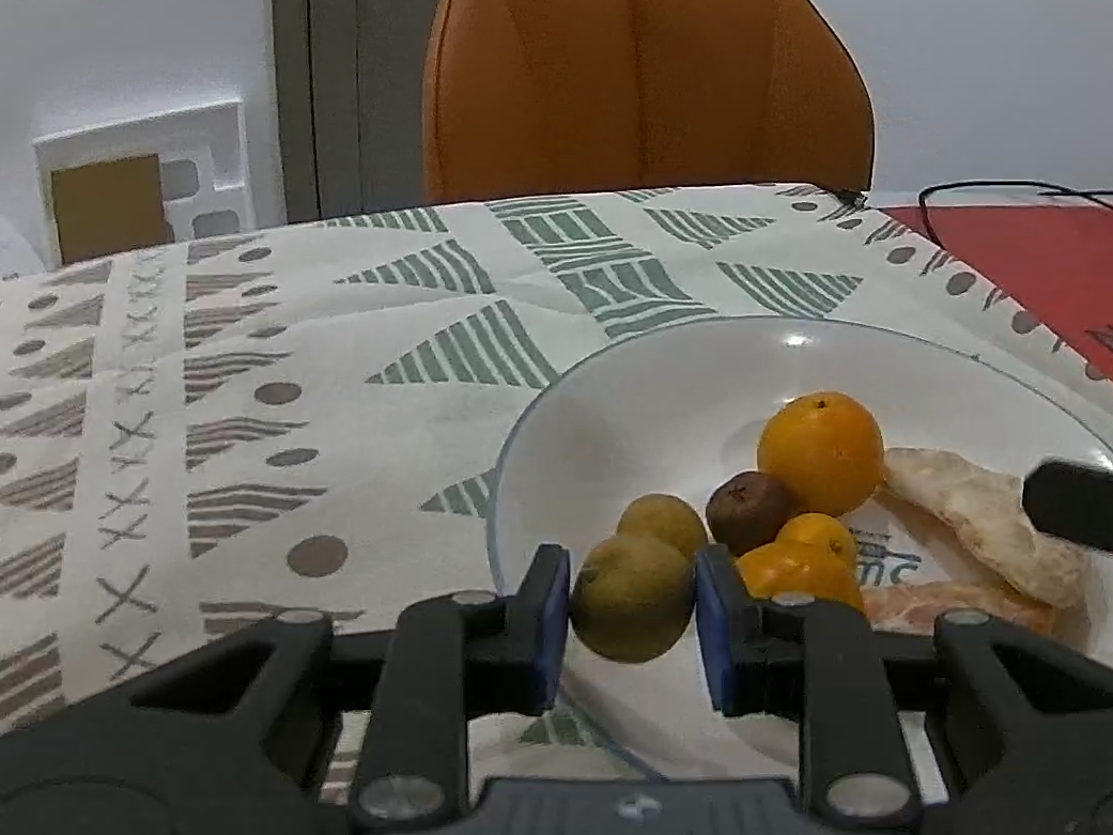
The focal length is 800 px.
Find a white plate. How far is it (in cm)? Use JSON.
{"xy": [664, 411], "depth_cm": 26.5}
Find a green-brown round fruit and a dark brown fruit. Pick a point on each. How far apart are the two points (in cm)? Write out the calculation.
Green-brown round fruit: pixel (629, 614), depth ~ 12.5 cm
Dark brown fruit: pixel (747, 512), depth ~ 22.6 cm
Offset across the image ~ 3.3 cm
Depth offset = 22.6 - 12.5 = 10.1 cm
Straight-line distance = sqrt(offset across the image**2 + depth offset**2) = sqrt(3.3**2 + 10.1**2) = 10.6 cm
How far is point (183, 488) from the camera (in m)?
0.233
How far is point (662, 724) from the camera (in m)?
0.167
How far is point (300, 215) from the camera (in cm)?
155.2
